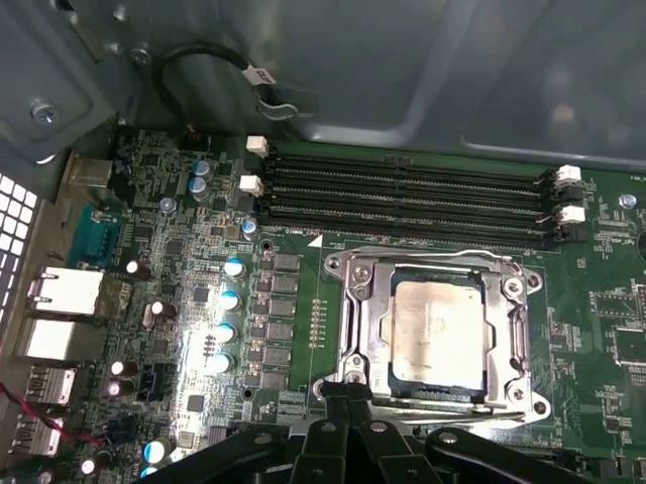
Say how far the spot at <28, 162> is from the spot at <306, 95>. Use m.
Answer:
Just about 0.112m.
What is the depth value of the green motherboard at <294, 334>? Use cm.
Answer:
17.9cm, roughly.
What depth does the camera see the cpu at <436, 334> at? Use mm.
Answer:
The camera is 173mm from the cpu at <436, 334>.
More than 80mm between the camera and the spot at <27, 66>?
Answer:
yep
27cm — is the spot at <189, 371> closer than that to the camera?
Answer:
yep
